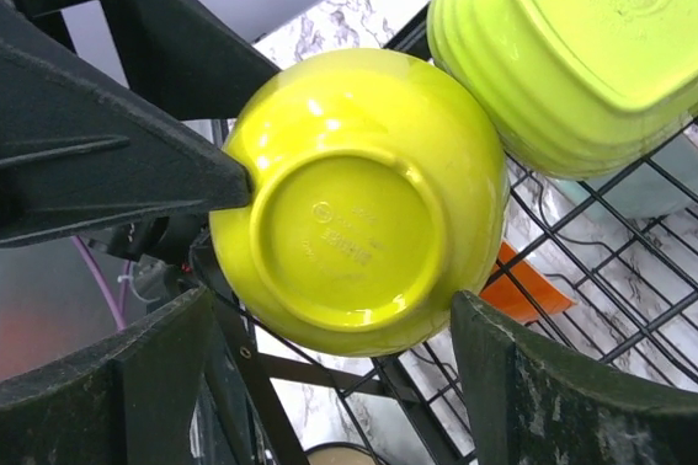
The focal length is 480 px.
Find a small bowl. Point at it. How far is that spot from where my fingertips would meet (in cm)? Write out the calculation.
Where the fingertips would meet: pixel (328, 301), depth ≈ 14.9 cm
Small bowl: pixel (372, 155), depth ≈ 12.6 cm
Forward = object depth - fingertip depth = 12.6 - 14.9 = -2.3 cm
Right of the fingertips ≈ 1.2 cm
Down from the fingertips ≈ -4.1 cm
Straight-line distance = sqrt(forward^2 + right^2 + down^2) = sqrt((-2.3)^2 + 1.2^2 + (-4.1)^2) = 4.9 cm
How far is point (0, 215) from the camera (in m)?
0.139
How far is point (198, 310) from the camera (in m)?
0.137
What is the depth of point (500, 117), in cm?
15.4
